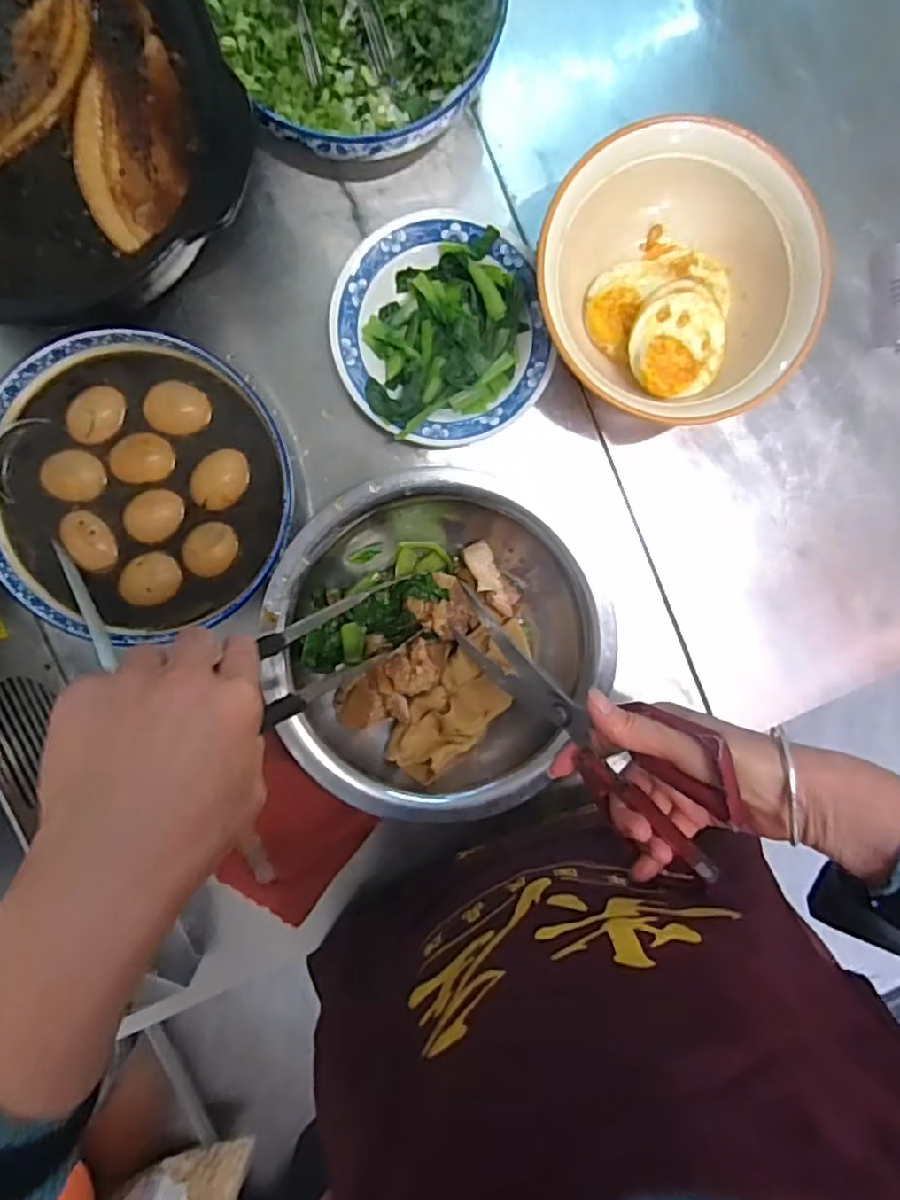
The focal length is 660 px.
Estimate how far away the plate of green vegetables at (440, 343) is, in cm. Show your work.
Opposite edges: (437, 210), (437, 448)
Physical span ≈ 18.9 cm
Span in pixels = 448 - 210 = 238 px
Distance = focal length * physical span / span in pixels = 660 * 18.9 / 238 = 52.4 cm
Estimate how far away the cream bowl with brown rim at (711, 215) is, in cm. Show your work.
Opposite edges: (682, 115), (682, 426)
Physical span ≈ 23.9 cm
Span in pixels = 426 - 115 = 311 px
Distance = focal length * physical span / span in pixels = 660 * 23.9 / 311 = 50.7 cm
